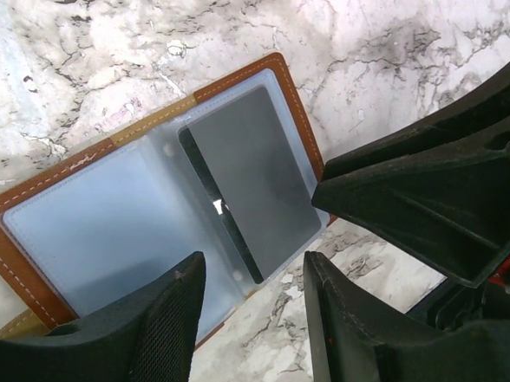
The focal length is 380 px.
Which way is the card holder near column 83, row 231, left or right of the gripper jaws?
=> Left
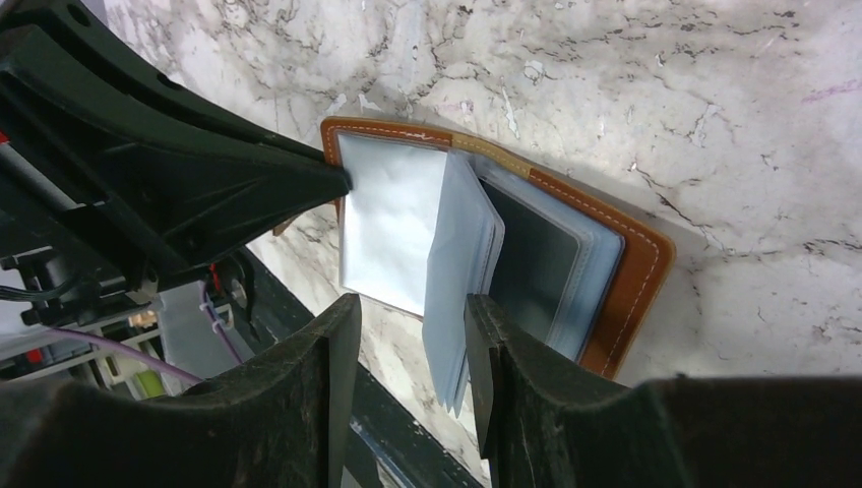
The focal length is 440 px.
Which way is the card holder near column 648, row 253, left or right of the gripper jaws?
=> Right
